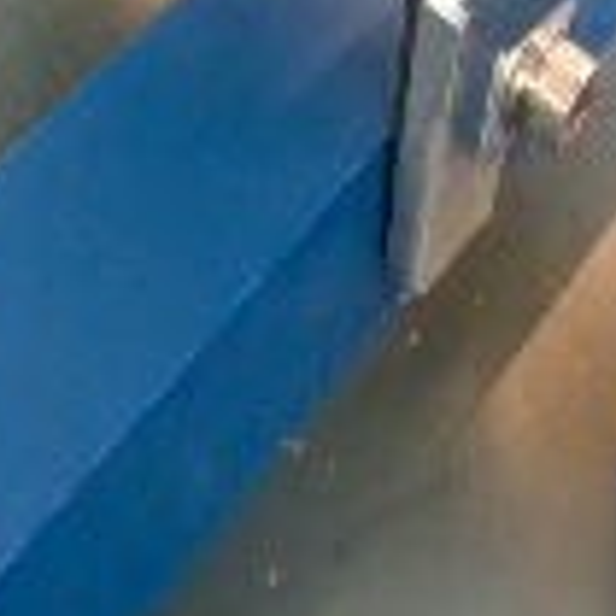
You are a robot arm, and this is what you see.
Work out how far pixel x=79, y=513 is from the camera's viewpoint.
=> The z-distance from the camera to pixel x=79, y=513 is 0.119 metres.
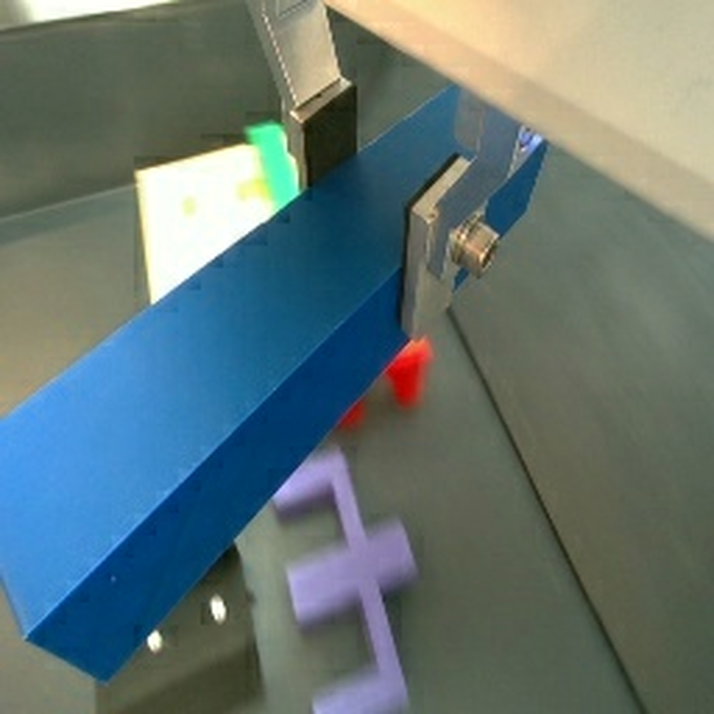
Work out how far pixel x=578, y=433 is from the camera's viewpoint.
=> The z-distance from the camera to pixel x=578, y=433 is 0.393 metres.
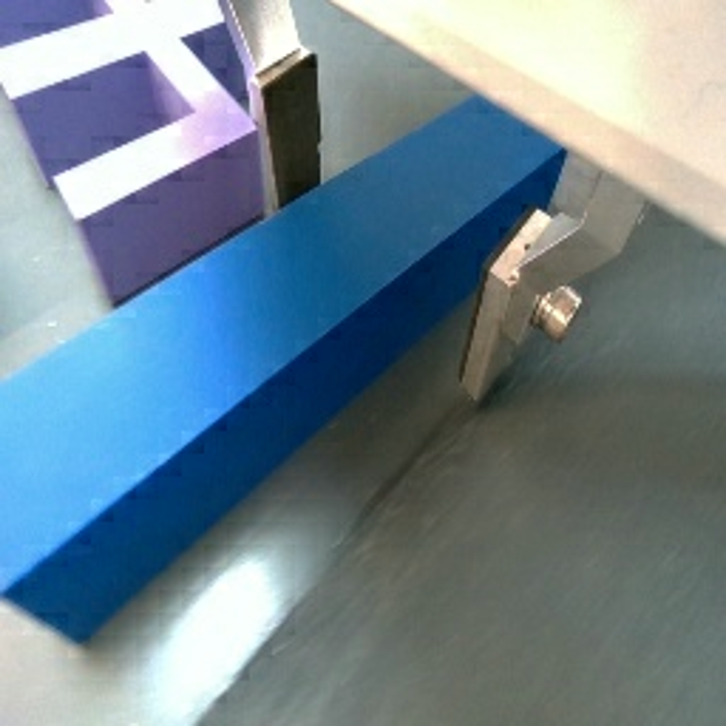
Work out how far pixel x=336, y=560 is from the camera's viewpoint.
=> The z-distance from the camera to pixel x=336, y=560 is 0.115 metres.
